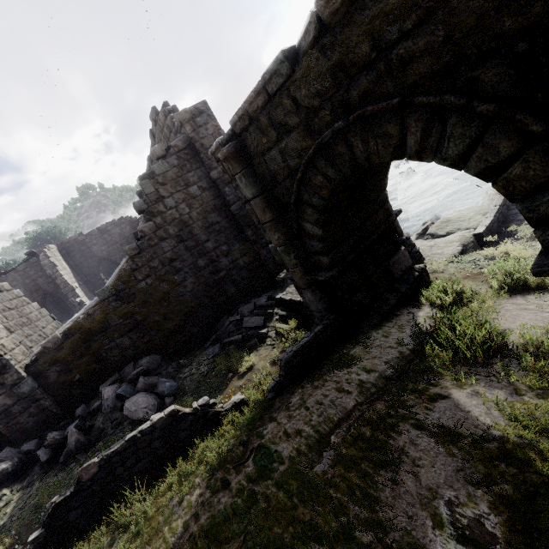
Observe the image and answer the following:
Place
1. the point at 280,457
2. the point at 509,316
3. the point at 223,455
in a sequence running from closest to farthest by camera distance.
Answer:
the point at 280,457 < the point at 223,455 < the point at 509,316

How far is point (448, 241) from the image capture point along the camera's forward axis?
10945 millimetres

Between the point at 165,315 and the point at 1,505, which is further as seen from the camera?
the point at 165,315

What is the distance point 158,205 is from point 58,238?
46.6 meters

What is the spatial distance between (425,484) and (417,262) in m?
7.97

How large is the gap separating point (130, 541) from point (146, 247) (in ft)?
26.1

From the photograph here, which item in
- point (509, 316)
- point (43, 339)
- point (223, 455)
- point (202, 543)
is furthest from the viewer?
point (43, 339)

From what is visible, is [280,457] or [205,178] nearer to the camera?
[280,457]

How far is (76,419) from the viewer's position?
8.31 metres

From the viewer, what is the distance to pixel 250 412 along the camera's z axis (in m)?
5.53

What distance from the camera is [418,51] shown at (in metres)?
2.87

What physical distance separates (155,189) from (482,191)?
1983 centimetres

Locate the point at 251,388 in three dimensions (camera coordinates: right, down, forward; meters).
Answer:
(-0.54, 2.71, 6.54)

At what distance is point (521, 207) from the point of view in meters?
3.00

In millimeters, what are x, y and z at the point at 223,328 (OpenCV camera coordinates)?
(-1881, 2008, 10117)

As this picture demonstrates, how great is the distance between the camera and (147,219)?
32.0 feet

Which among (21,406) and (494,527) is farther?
(21,406)

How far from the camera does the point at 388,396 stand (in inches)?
179

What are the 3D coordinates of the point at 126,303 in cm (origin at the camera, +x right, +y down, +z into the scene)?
(-515, 100, 955)

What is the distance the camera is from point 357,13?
9.99 ft

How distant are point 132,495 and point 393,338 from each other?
5.63 meters

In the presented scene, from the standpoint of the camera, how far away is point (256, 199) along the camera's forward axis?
6.21 metres

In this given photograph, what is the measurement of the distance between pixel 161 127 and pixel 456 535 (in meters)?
14.8
